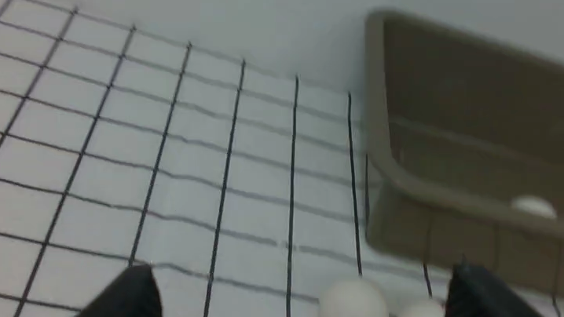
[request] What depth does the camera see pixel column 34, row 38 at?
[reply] 0.530m.
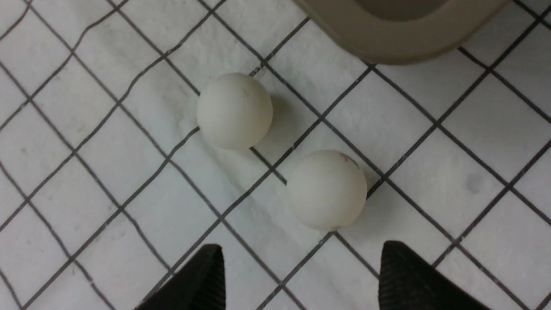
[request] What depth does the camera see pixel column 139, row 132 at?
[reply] 0.254m.
